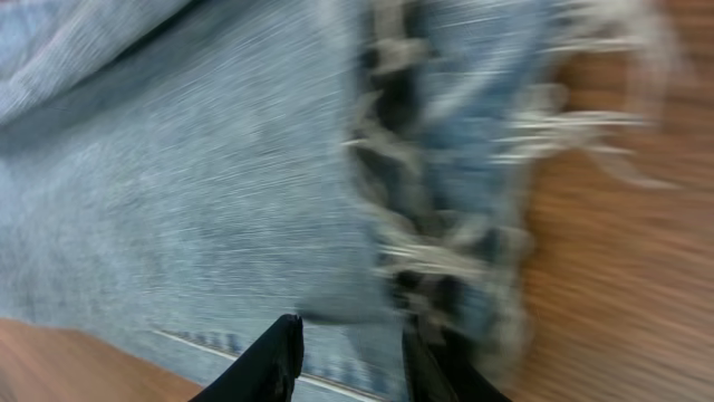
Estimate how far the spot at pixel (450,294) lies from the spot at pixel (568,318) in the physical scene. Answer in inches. 1 in.
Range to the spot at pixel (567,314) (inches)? 3 in.
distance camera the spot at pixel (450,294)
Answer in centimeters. 8 cm.
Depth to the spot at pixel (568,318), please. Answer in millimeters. 79 mm.
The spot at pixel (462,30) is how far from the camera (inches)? 3 in.
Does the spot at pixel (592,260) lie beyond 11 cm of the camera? No.
